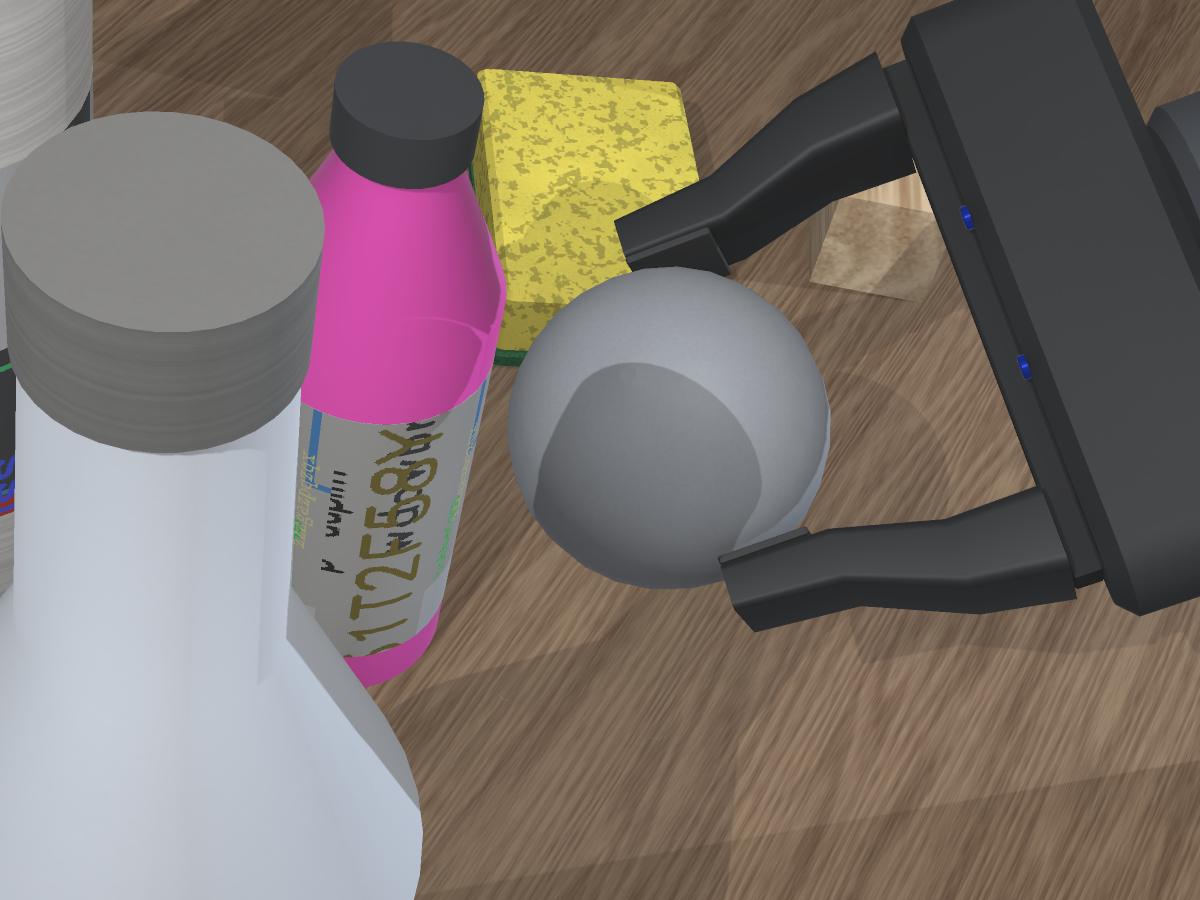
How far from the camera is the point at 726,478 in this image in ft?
1.273

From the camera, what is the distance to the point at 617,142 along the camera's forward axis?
629mm

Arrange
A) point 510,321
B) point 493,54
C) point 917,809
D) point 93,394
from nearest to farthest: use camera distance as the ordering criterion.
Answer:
point 93,394 → point 917,809 → point 510,321 → point 493,54

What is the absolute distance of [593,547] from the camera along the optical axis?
401 millimetres

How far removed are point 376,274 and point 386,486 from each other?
6.0 centimetres

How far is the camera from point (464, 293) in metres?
0.427

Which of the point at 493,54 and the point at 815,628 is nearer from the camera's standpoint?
the point at 815,628

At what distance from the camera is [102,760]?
0.756 ft

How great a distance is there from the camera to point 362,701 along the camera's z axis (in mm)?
270

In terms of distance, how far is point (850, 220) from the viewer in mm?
628

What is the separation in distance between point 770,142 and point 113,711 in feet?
0.757

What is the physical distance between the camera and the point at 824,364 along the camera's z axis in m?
0.626

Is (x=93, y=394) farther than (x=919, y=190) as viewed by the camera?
No

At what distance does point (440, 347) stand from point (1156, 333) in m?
0.146

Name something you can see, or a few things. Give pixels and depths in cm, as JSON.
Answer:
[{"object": "bottle", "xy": [394, 354], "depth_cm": 42.4}]

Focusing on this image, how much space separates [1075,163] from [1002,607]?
0.089 m

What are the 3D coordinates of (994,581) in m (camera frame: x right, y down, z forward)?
(0.074, 0.025, 0.379)

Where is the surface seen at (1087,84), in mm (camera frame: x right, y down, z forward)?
(97, -73, 402)
